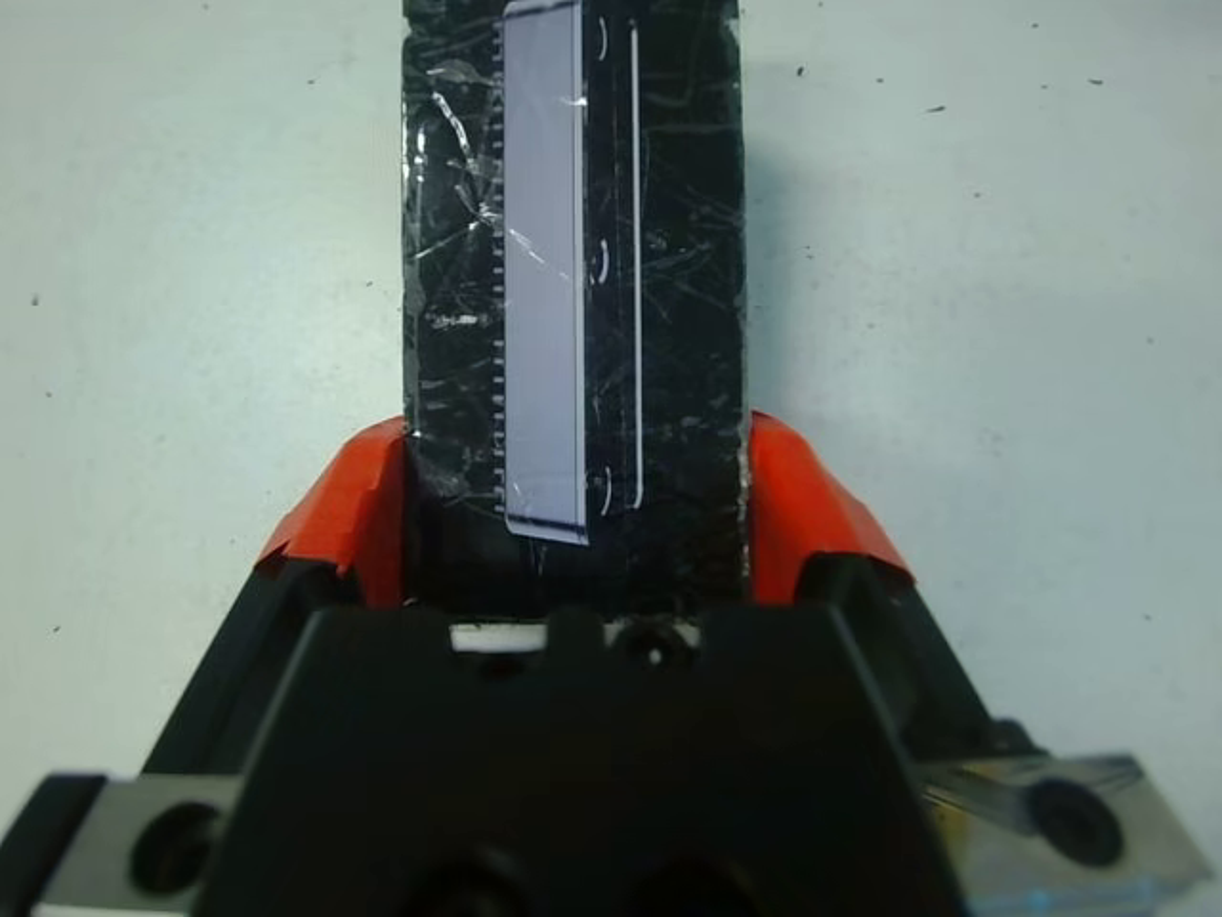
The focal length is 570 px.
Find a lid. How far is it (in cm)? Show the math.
Location: (575, 230)
Edge pixels: (406, 307), (744, 303)
Apparent size = √((744 - 406)² + (307 - 303)²) = 338 px
True size ≈ 6.1 cm
Distance from the camera = focal length · true size / apparent size = 570 · 6.1 / 338 = 10.3 cm
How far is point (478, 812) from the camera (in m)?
0.044
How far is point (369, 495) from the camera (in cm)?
9.2
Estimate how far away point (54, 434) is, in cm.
15.2
